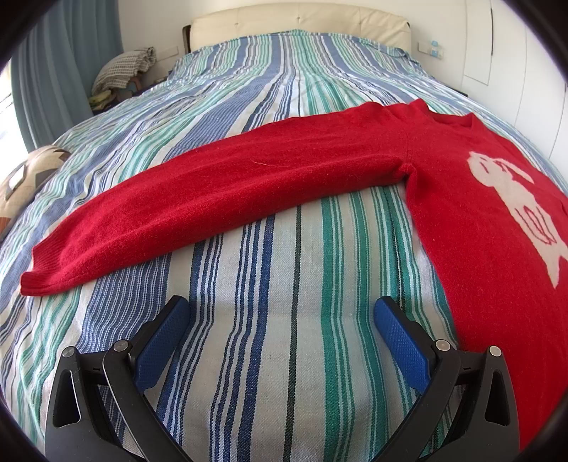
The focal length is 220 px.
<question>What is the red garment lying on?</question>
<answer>Bed</answer>
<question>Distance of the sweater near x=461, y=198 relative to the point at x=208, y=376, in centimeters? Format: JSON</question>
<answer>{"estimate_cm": 19.0}</answer>
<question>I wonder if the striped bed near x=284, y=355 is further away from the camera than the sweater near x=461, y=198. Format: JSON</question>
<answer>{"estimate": false}</answer>
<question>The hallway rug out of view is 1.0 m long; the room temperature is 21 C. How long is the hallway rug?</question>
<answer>The hallway rug is 1.0 m long.</answer>
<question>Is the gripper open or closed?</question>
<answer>Open</answer>
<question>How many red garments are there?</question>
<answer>One</answer>
